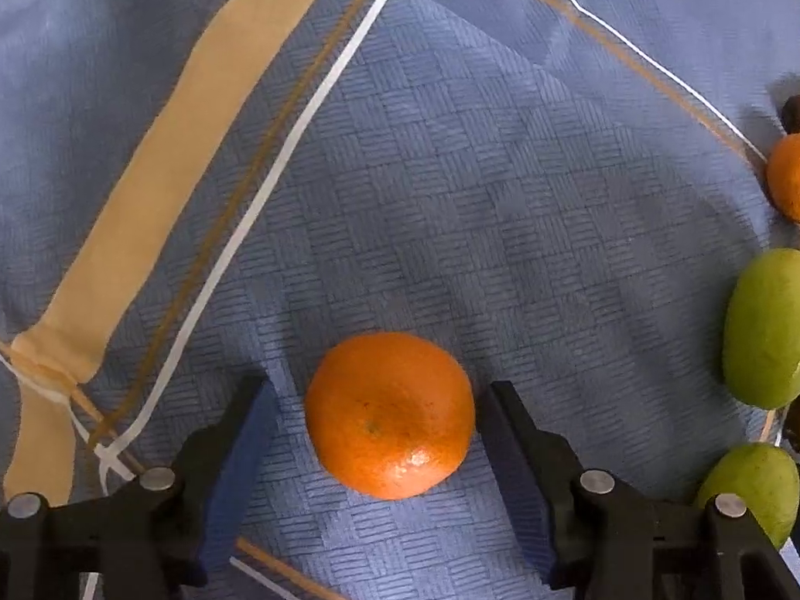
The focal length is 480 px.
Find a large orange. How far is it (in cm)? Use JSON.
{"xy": [388, 400], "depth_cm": 9.2}
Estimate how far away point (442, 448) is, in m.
0.09
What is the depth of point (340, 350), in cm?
10.2
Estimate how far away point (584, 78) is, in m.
0.14
